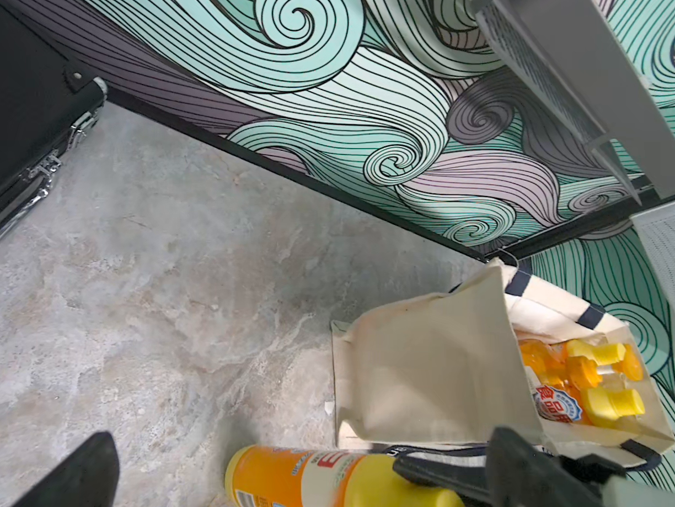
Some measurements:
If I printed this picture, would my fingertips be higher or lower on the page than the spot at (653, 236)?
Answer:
lower
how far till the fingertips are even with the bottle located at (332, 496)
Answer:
approximately 76mm
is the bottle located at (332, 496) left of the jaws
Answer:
no
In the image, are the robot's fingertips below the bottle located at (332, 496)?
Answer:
no
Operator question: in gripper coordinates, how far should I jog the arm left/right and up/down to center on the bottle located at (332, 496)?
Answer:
right 20mm and down 158mm
